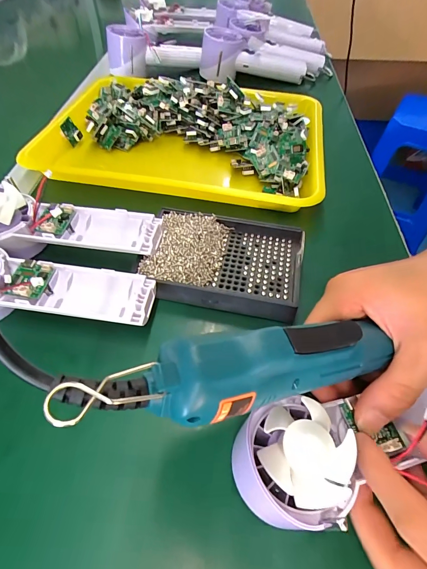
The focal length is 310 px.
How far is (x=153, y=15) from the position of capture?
1.960ft

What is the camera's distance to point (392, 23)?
1037 mm

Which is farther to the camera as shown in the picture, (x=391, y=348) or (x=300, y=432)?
(x=391, y=348)

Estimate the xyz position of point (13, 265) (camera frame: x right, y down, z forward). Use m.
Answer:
(-0.162, -0.015, 0.253)

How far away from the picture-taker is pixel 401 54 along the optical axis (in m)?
1.098

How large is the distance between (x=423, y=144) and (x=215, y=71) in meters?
0.874

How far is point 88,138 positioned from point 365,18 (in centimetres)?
105.8

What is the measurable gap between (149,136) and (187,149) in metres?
0.051

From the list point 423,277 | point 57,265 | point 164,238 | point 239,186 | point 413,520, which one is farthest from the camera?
point 239,186

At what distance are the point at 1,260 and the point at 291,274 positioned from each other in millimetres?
237

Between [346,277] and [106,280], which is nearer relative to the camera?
[346,277]

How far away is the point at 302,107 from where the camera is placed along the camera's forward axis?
44.6 centimetres

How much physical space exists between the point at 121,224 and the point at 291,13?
120.1cm

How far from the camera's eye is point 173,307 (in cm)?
26.3

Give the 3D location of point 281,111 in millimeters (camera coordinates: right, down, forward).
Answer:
(87, -220, 397)

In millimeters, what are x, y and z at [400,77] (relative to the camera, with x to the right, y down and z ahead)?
(708, -785, 1187)

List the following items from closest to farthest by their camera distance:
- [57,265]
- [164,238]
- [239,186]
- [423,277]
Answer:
[423,277]
[57,265]
[164,238]
[239,186]

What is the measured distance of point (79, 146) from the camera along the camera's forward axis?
39.6cm

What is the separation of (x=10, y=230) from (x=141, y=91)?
24.6 cm

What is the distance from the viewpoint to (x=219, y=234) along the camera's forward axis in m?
0.292

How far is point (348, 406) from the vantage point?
0.187 metres

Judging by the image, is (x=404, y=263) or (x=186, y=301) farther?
(x=186, y=301)

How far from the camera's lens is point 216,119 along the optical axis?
39.2cm
